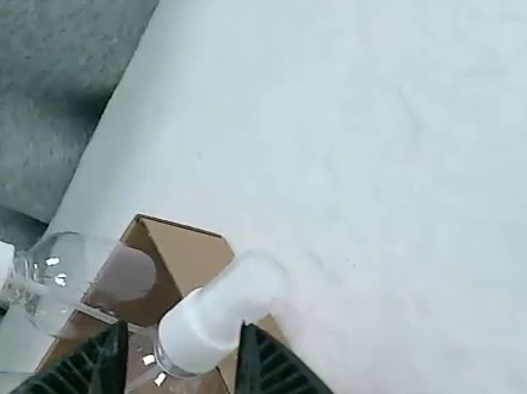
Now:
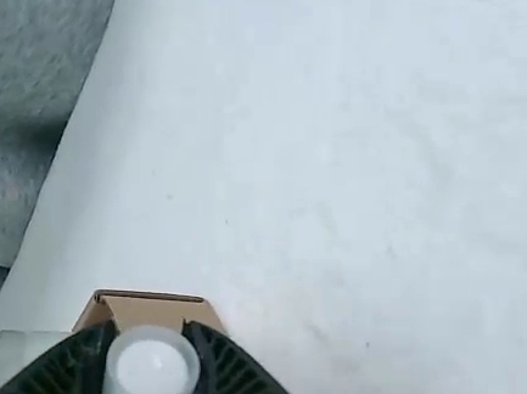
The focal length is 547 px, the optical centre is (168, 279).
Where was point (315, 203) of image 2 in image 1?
[316, 153]
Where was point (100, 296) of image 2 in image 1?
[139, 218]
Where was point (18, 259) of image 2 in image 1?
[58, 215]
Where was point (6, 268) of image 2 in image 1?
[45, 223]
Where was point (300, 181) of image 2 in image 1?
[305, 137]
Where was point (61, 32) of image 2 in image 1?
[115, 15]
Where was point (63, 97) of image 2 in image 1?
[111, 71]
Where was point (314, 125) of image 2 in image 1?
[320, 94]
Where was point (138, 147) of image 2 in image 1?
[174, 114]
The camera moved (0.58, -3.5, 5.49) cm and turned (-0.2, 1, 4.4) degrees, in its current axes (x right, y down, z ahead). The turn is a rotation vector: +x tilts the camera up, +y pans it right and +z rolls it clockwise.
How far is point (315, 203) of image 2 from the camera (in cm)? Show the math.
Same point in image 1: (316, 153)
Lens distortion: small
With the camera's turn undone = (316, 153) rotated by (0.2, -1, -4.4) degrees = (296, 141)
Disparity in y = 141 − 203 = -62 px
Pixels from centre = 141 − 279 = -138 px
Depth = (focal length × move down − pixels from centre × move ahead) ÷ disparity = (547 × (-3.5) − (-138) × 5.49) ÷ (-62) = (-1914.5 − (-757.62)) ÷ (-62) = -1156.88 ÷ (-62) = 18.7 cm
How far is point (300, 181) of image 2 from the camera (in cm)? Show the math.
Same point in image 1: (305, 137)
Lens distortion: small
With the camera's turn undone = (305, 137) rotated by (0.2, -1, -4.4) degrees = (284, 126)
Disparity in y = 126 − 181 = -55 px
Pixels from centre = 126 − 279 = -153 px
Depth = (focal length × move down − pixels from centre × move ahead) ÷ disparity = (547 × (-3.5) − (-153) × 5.49) ÷ (-55) = (-1914.5 − (-839.97)) ÷ (-55) = -1074.53 ÷ (-55) = 19.5 cm
